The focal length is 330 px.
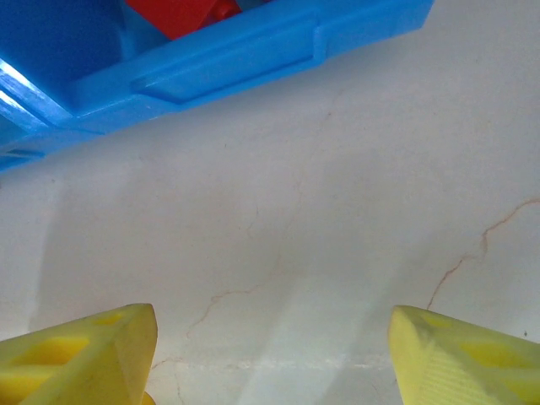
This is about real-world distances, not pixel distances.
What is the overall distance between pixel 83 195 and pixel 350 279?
0.541 ft

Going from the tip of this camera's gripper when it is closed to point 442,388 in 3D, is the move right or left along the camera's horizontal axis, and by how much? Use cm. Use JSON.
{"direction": "right", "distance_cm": 3.5}

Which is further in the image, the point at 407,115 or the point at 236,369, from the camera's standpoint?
the point at 236,369

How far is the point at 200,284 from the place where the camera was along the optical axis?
188 mm

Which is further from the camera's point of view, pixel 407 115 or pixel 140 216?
pixel 140 216

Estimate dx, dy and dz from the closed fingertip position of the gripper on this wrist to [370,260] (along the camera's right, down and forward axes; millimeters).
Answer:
(50, -5, 71)

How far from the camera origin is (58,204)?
0.207 m

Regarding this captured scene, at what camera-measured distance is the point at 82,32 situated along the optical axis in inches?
5.83

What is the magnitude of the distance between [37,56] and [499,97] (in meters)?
0.191

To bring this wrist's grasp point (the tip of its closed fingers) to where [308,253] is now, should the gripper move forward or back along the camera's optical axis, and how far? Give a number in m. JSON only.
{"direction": "forward", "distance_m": 0.078}

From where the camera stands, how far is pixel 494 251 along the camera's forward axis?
0.498 ft

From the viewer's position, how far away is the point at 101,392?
0.216ft

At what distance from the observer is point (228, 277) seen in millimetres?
183

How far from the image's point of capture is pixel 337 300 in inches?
6.70

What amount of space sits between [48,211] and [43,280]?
0.046 metres

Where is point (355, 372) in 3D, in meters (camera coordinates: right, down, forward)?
(0.045, 0.088, 0.171)

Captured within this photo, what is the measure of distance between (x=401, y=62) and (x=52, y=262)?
0.234 metres

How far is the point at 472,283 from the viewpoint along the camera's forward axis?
15.5 cm

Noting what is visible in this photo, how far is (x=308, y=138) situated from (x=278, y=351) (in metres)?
0.115

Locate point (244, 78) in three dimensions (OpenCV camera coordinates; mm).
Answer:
(-10, -54, 142)

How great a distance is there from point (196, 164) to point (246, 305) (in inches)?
3.25

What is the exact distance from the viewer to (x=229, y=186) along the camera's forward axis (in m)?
0.180

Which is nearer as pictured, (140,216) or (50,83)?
(50,83)

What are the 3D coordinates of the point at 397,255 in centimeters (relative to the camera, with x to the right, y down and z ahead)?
(6.3, 2.6, 16.2)

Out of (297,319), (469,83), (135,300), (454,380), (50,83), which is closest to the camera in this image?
(454,380)

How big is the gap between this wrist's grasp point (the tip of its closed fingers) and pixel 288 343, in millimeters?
95

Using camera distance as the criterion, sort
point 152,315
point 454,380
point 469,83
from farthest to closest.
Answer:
point 469,83 → point 152,315 → point 454,380
